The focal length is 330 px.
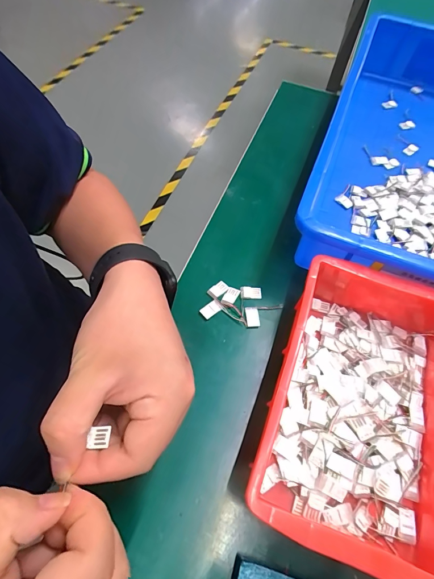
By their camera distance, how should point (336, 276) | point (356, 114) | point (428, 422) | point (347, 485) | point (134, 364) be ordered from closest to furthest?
point (134, 364) → point (347, 485) → point (428, 422) → point (336, 276) → point (356, 114)

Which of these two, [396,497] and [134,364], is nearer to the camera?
[134,364]

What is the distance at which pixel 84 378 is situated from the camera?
0.581 ft

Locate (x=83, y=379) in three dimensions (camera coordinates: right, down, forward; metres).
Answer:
(-0.073, 0.049, 0.177)

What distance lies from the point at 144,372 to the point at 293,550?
0.168m

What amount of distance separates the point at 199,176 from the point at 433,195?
62.20 inches

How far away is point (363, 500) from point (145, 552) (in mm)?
156

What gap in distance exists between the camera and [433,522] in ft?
0.737

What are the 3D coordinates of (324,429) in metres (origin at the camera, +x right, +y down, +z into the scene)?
(0.081, 0.105, 0.245)

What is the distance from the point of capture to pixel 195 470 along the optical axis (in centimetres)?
24.5

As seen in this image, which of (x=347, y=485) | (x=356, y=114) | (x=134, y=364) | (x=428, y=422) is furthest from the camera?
(x=356, y=114)

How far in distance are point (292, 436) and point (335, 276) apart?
0.149m

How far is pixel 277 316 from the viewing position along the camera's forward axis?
31.2 cm

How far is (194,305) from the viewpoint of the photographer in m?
0.307

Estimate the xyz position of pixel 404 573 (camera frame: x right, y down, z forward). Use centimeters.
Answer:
(10.0, 15.1, 17.4)

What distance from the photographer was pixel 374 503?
0.230 m

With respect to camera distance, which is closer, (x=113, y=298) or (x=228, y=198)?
(x=113, y=298)

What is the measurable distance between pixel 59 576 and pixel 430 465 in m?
0.247

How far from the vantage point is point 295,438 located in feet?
0.804

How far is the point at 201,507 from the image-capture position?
23.5 cm

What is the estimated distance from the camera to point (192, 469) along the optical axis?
0.245 metres

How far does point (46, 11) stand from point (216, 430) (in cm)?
203.3

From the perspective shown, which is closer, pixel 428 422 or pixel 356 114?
pixel 428 422
